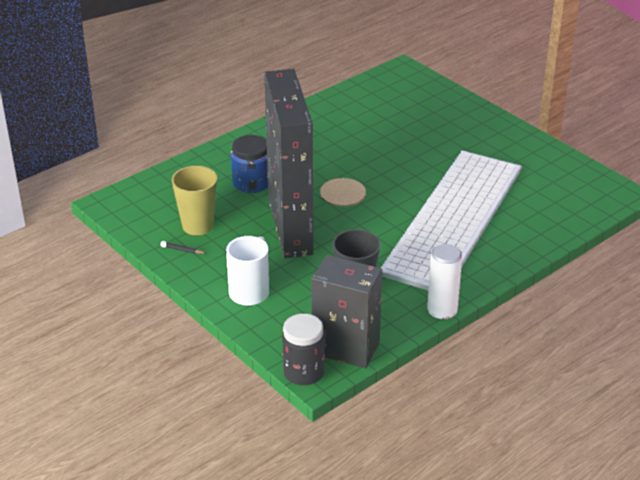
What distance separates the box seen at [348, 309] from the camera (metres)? About 2.02 m.
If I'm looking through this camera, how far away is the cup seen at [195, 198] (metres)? About 2.31 m.
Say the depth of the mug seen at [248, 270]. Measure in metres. About 2.17 m.
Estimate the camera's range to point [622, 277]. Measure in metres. About 3.56 m.
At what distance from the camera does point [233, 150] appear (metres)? About 2.44 m.
